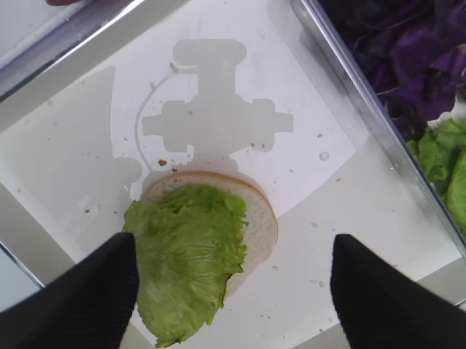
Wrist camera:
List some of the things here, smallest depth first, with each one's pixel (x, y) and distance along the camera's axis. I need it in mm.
1. metal tray: [38, 42]; 178 mm
2. green lettuce leaf: [189, 244]; 190 mm
3. green lettuce leaf: [451, 134]; 211 mm
4. green lettuce leaf: [437, 161]; 211 mm
5. bread slice: [260, 236]; 219 mm

